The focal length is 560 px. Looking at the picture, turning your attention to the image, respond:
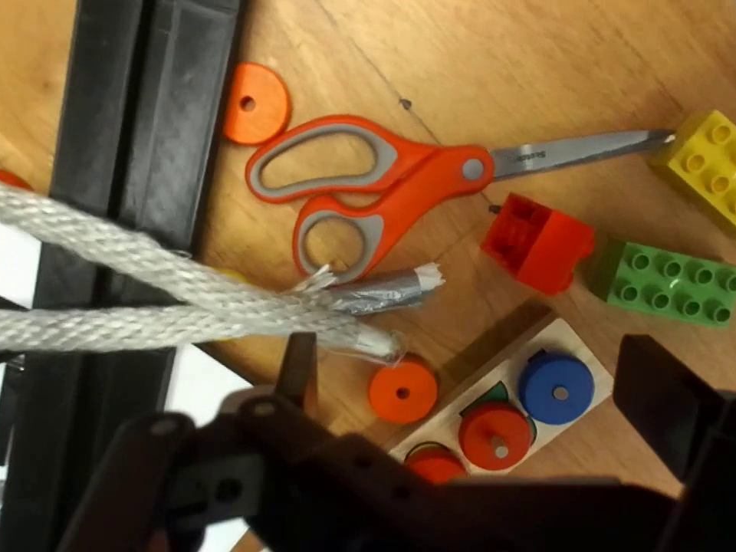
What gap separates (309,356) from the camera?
14.0 cm

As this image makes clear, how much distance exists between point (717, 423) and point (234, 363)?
0.233 m

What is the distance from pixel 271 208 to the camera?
276 mm

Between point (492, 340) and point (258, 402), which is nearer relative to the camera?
point (258, 402)

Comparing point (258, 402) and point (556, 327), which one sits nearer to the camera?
point (258, 402)

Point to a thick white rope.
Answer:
(123, 253)

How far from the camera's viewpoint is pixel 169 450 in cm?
9.9

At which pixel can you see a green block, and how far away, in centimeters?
(675, 282), 27.1 centimeters

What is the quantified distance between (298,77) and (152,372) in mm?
152

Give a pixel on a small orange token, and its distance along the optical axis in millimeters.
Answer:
(403,408), 295 millimeters

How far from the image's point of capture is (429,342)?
0.975 ft

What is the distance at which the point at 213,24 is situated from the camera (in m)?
0.229

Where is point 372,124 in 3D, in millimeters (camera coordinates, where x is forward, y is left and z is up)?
(259, -2, 70)

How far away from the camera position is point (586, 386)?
0.281m

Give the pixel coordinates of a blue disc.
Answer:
(555, 376)

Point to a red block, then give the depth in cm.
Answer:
(537, 244), 22.2 cm

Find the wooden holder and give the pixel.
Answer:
[564,334]

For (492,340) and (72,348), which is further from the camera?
(492,340)

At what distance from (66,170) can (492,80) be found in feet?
0.634

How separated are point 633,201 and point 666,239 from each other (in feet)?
0.089

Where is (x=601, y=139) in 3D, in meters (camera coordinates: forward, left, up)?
(0.265, -0.109, 0.064)

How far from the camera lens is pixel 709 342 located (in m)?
0.300

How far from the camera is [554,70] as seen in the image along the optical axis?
10.41 inches
